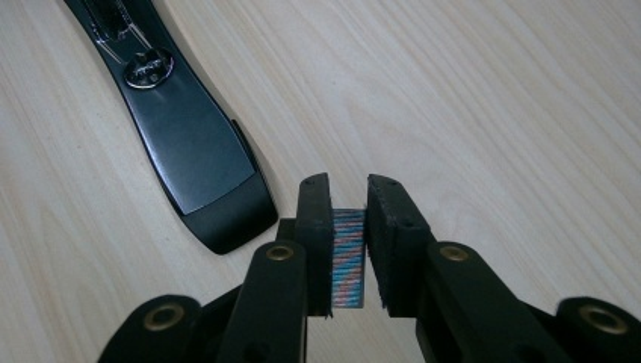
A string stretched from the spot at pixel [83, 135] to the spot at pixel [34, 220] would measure 2.1 inches.
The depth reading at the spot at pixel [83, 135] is 7.5 inches.
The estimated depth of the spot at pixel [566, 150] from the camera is 7.5 inches.
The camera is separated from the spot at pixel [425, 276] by 2.8 inches.
